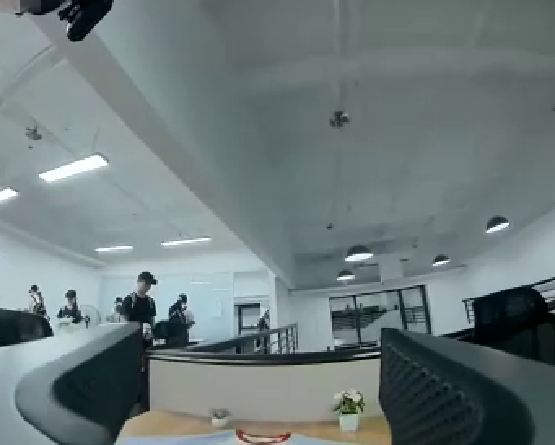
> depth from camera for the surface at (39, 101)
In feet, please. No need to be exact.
7 feet
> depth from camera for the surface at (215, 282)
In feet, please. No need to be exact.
19 feet
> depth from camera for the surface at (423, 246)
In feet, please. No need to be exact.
21 feet
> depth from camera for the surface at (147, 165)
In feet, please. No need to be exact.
12 feet
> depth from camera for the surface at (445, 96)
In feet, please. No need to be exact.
9 feet
